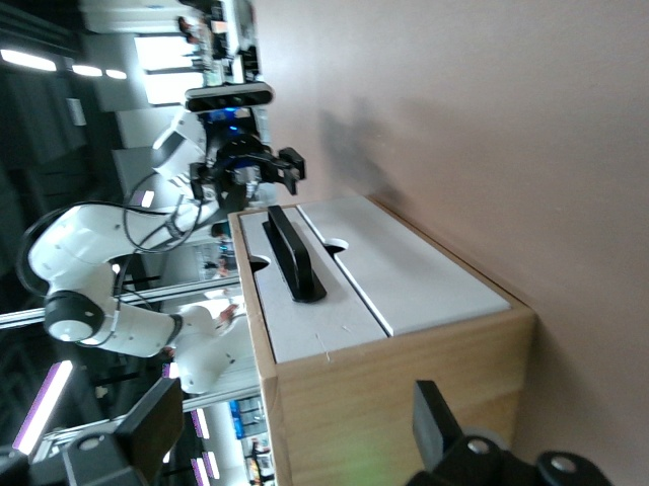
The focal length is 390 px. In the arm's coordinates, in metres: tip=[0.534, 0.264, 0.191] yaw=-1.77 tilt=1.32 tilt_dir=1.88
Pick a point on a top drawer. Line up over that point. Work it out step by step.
Top drawer: pixel (340, 289)
Spot straight below the gripper: (639, 295)
Error right in the picture ≈ -0.138 m
Error up in the picture ≈ -0.076 m
Picture right, in the arm's axes = (cos(yaw), sin(yaw)) = (cos(-1.77), sin(-1.77)) = (-0.198, -0.980)
Picture up, in the arm's axes = (-sin(yaw), cos(yaw)) = (0.980, -0.198)
Move = error right * picture right + error up * picture up = -0.138 * (-0.198, -0.980) + (-0.076) * (0.980, -0.198) = (-0.047, 0.150) m
Target = tip + move = (0.534, 0.264) + (-0.047, 0.150) = (0.487, 0.414) m
Distance to move = sqrt((-0.047)^2 + 0.150^2) = 0.157 m
Already lined up (within 0.02 m)? 0.157 >= 0.02, so no
